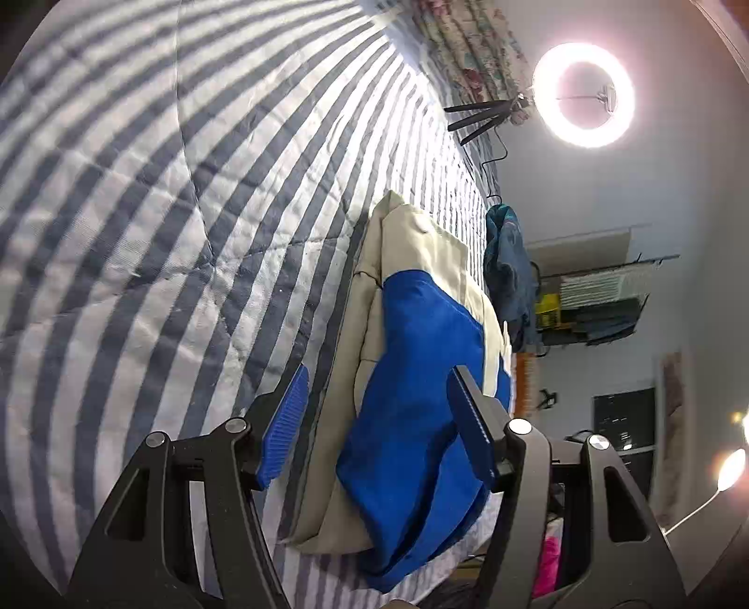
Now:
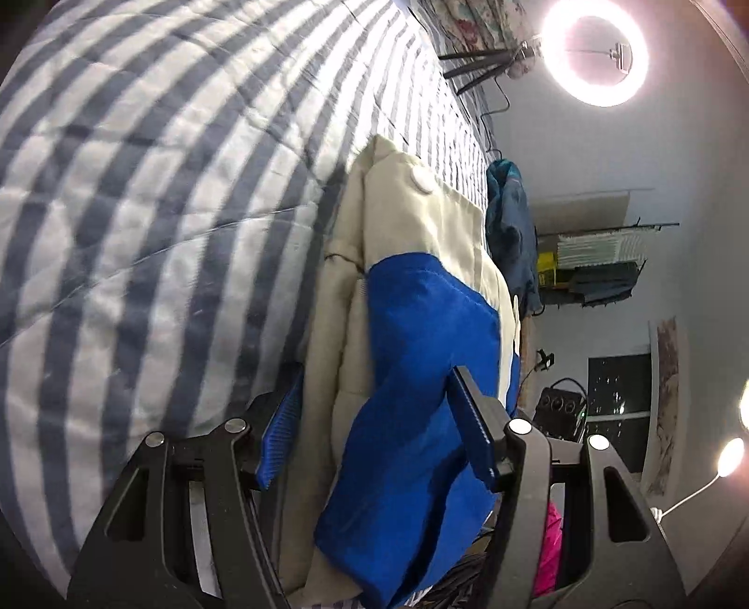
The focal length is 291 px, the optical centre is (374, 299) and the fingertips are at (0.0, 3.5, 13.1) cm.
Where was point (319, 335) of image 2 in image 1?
[349, 325]
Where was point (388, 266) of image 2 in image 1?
[395, 278]
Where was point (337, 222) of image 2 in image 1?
[363, 251]
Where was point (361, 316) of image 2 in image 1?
[378, 315]
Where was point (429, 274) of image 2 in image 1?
[422, 283]
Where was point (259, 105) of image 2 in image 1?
[315, 167]
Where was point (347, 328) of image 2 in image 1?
[369, 322]
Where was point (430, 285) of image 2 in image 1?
[423, 289]
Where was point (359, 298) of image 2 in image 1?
[377, 302]
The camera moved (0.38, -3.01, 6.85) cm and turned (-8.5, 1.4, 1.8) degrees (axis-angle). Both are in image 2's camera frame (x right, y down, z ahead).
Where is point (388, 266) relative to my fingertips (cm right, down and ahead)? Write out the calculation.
Same point in image 1: (395, 278)
Lens distortion: small
Corrected for the turn = (395, 278) rotated by (8.5, -1.4, -1.8) degrees = (387, 233)
Disparity in y = 233 - 266 = -33 px
Pixels from centre = 233 - 299 = -66 px
Depth = (focal length × move down - pixels from centre × move ahead) / disparity = (291 × (-3.01) - (-66) × 6.85) / (-33) = (-875.91 - (-452.1)) / (-33) = -423.81 / (-33) = 12.8 cm
Right of the camera = (x - centre x) × depth / focal length = (388 - 374) × 12.8 / 291 = 0.6 cm
Down from the camera = (y - centre y) × depth / focal length = (266 - 299) × 12.8 / 291 = -1.5 cm
From the fingertips = (right, down, depth) - fingertips = (0.6, -1.5, 12.8) - (0.0, 3.5, 13.1) = (0.6, -5.0, -0.3) cm
Between the fingers? no
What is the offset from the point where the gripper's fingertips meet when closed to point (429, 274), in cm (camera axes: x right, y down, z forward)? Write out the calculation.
Same point in image 1: (422, 283)
Lens distortion: small
Corrected for the turn = (422, 283) rotated by (8.5, -1.4, -1.8) degrees = (414, 238)
Disparity in y = 238 - 274 = -36 px
Pixels from centre = 238 - 299 = -61 px
Depth = (focal length × move down - pixels from centre × move ahead) / disparity = (291 × (-3.01) - (-61) × 6.85) / (-36) = (-875.91 - (-417.85)) / (-36) = -458.06 / (-36) = 12.7 cm
Right of the camera = (x - centre x) × depth / focal length = (429 - 374) × 12.7 / 291 = 2.4 cm
Down from the camera = (y - centre y) × depth / focal length = (274 - 299) × 12.7 / 291 = -1.1 cm
From the fingertips = (right, down, depth) - fingertips = (2.4, -1.1, 12.7) - (0.0, 3.5, 13.1) = (2.4, -4.6, -0.4) cm
Between the fingers? no
